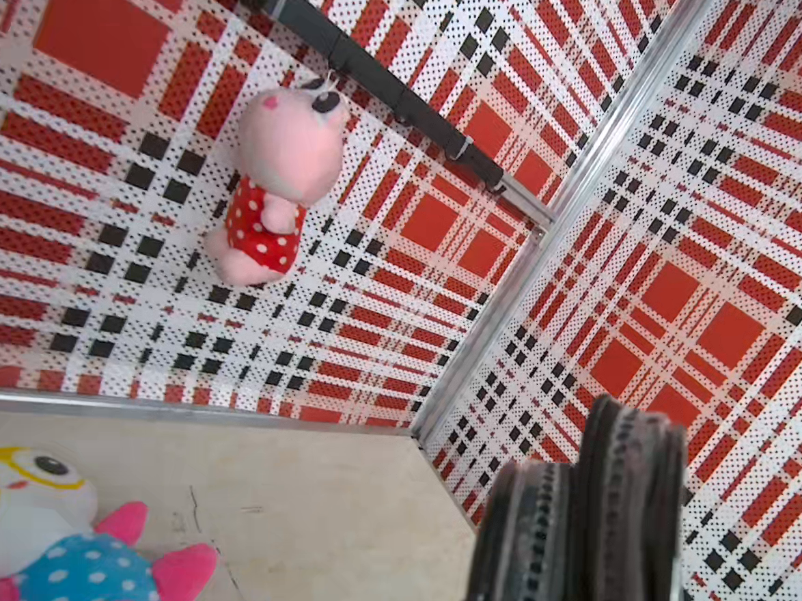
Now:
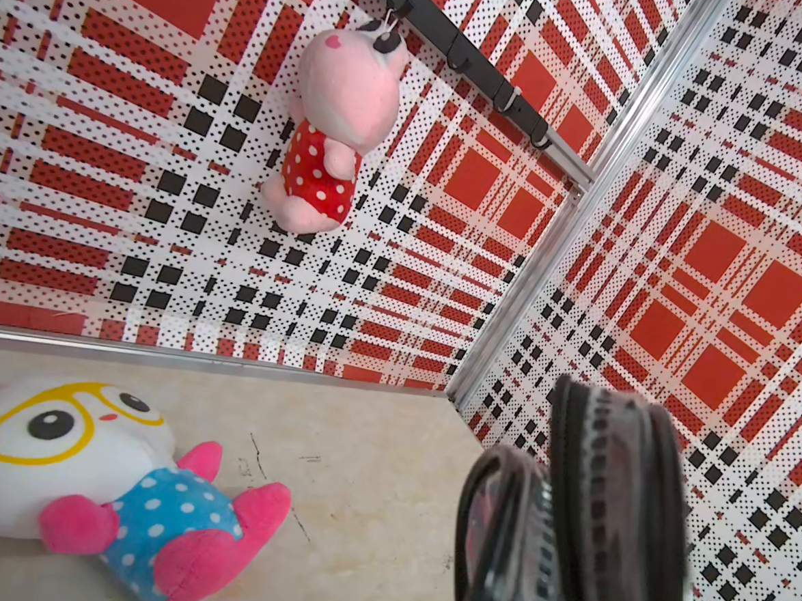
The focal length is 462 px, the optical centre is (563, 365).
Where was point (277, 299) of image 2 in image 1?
[229, 343]
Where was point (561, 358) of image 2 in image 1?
[525, 395]
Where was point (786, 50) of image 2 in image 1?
[735, 99]
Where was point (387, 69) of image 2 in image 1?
[326, 127]
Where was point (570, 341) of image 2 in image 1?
[533, 378]
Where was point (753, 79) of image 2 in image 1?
[705, 125]
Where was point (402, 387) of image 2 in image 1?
[363, 426]
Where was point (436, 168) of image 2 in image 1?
[392, 213]
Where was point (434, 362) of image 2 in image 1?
[397, 400]
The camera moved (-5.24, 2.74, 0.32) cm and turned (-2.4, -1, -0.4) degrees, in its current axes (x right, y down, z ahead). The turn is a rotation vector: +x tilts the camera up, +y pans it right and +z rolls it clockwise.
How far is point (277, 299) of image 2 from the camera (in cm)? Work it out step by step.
Match in image 1: (229, 343)
Lens distortion: small
Corrected for the turn = (229, 343) rotated by (2.4, 1, 0.4) degrees = (240, 322)
Shift in x = 240 − 277 = -37 px
Pixels from centre = 240 − 563 = -323 px
Depth = (focal length × move right − pixels from centre × move ahead) ÷ shift = (462 × (-5.24) − (-323) × 0.32) ÷ (-37) = (-2420.88 − (-103.36)) ÷ (-37) = -2317.52 ÷ (-37) = 62.6 cm
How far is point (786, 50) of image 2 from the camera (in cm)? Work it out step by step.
Match in image 1: (735, 99)
Lens distortion: small, but non-square pixels can throw off triangulation
Depth ≈ 68.7 cm
